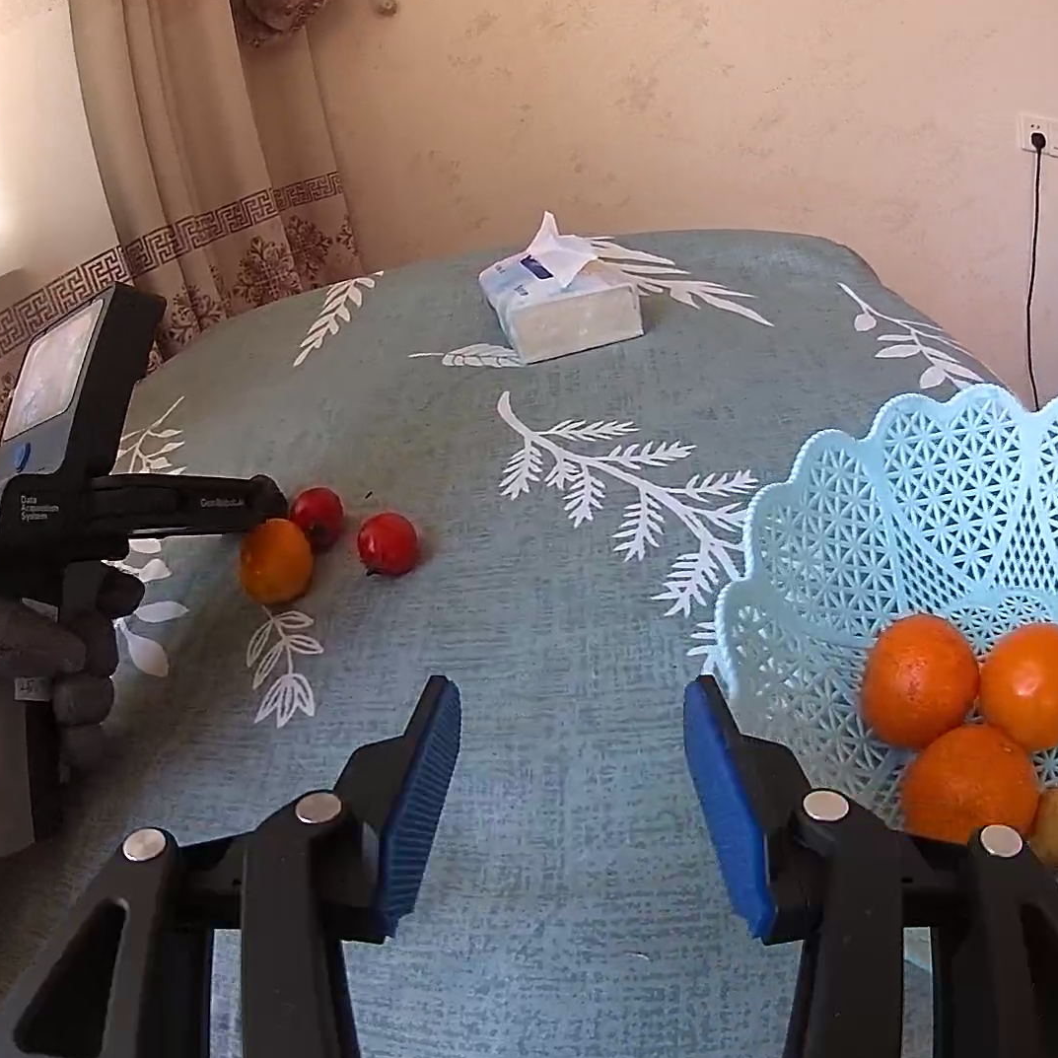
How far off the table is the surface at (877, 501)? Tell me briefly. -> Relative to the table, the height of the surface at (877, 501) is 3.1cm.
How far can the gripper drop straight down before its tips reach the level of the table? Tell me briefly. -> To bring its tips level with the table, the hand must descend 5.6cm.
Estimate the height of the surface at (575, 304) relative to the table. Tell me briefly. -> Relative to the table, the height of the surface at (575, 304) is 3.3cm.
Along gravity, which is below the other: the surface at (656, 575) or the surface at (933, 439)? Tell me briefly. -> The one that's lower is the surface at (656, 575).
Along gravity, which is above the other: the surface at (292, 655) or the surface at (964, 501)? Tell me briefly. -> Of the surface at (292, 655) and the surface at (964, 501), the surface at (964, 501) is higher.
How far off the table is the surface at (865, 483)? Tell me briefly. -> Measured up from the table, the surface at (865, 483) is at 3.7cm.
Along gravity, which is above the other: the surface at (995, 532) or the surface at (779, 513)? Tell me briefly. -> The one that's higher is the surface at (779, 513).
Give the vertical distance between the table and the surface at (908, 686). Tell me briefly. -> Relative to the table, the height of the surface at (908, 686) is 3.4cm.
